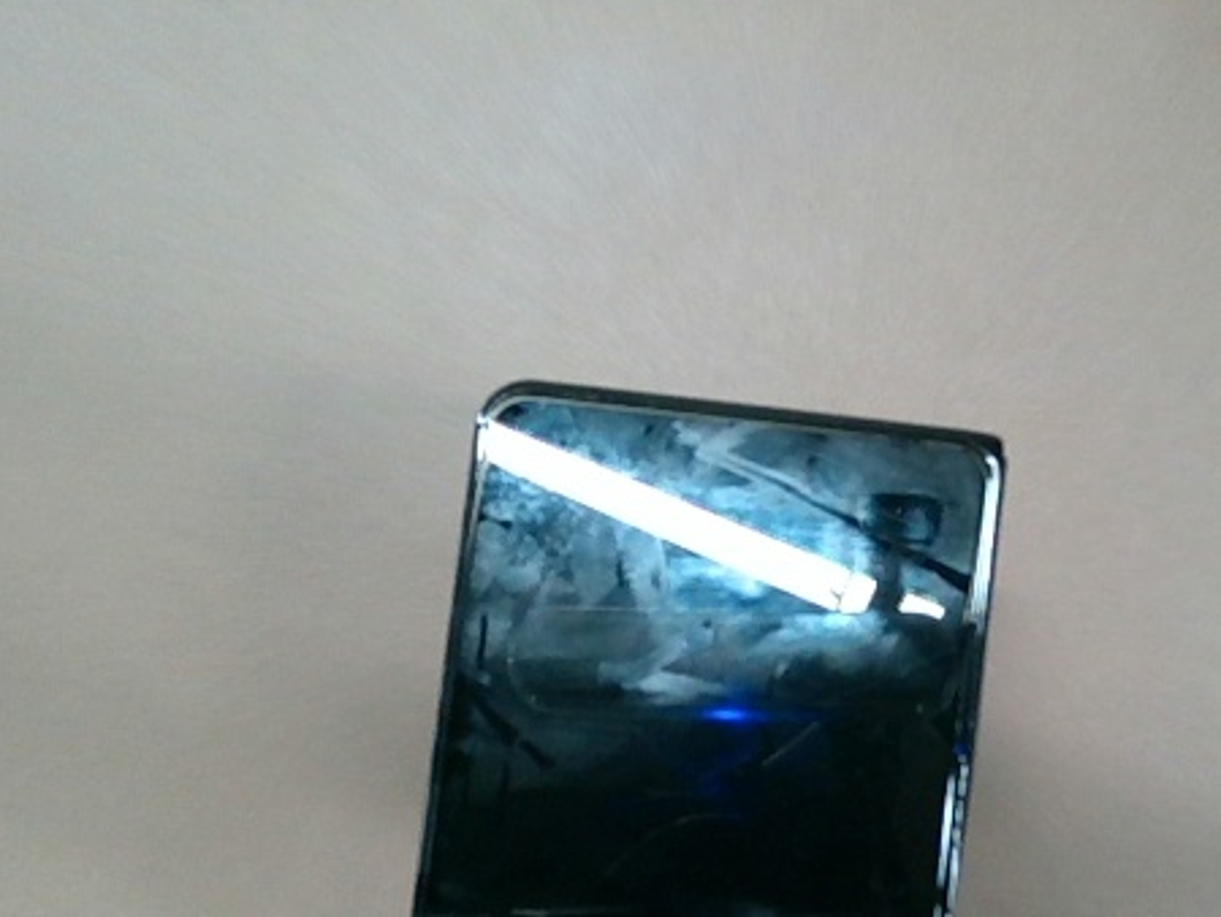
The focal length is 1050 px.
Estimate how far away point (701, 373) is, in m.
0.213
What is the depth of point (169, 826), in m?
0.221
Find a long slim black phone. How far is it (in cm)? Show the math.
Location: (720, 606)
Opposite edges: (430, 817), (953, 878)
Span in the image = sqrt((953 - 430)^2 + (878 - 817)^2) = 527 px
Actual span: about 7.0 cm
Distance from the camera = focal length * actual span / span in the image = 1050 * 7.0 / 527 = 13.9 cm
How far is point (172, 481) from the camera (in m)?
0.214
